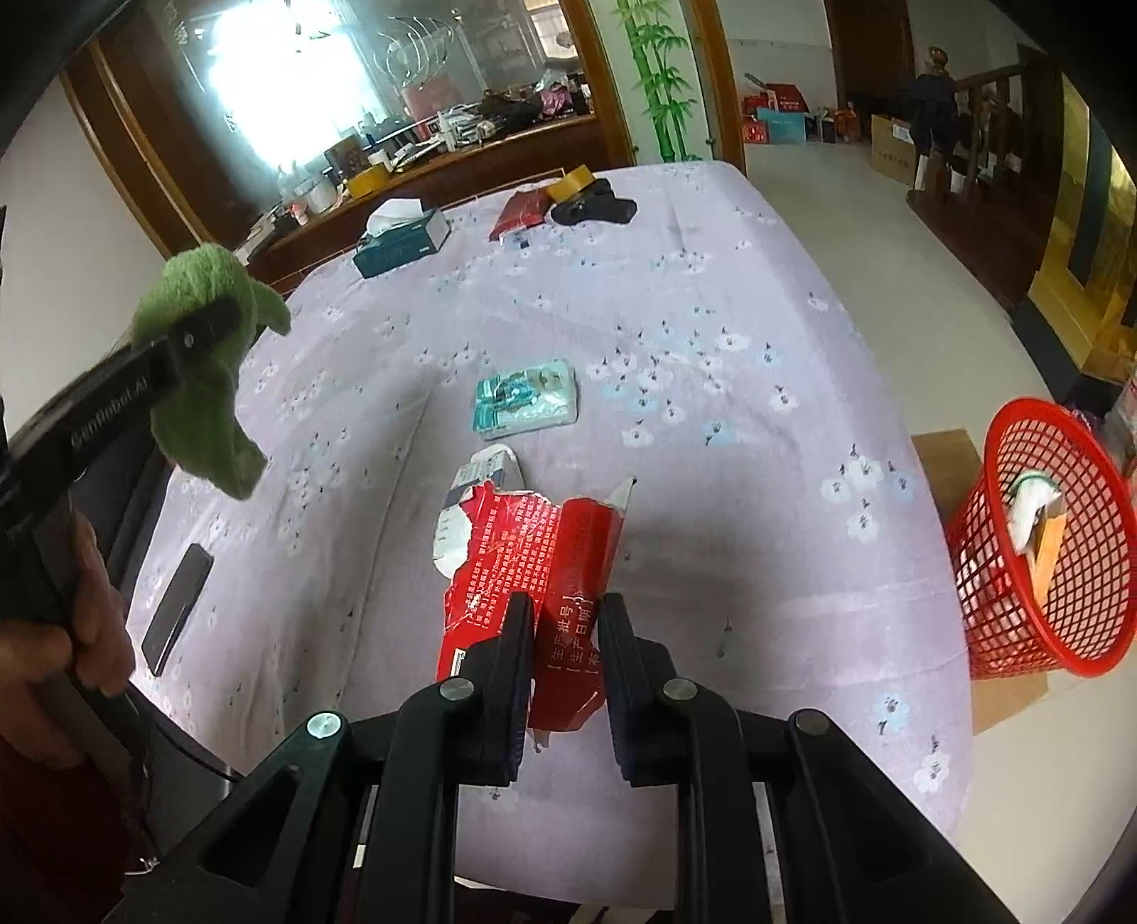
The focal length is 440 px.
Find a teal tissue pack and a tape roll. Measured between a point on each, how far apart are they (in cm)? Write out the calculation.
Teal tissue pack: at (526, 395), depth ≈ 31.0 cm
Tape roll: at (575, 181), depth ≈ 52.1 cm
Offset in the image plane ≈ 38.6 cm
Depth offset = 52.1 − 31.0 = 21.1 cm
Distance = √(offset in the image plane² + depth offset²) = √(38.6² + 21.1²) = 44.0 cm
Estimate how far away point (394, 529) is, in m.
0.309
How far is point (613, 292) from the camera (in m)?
0.388
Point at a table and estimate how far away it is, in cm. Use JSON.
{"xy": [710, 341], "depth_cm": 31.8}
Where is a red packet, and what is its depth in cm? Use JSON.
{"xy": [522, 210], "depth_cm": 53.6}
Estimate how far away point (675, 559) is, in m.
0.235
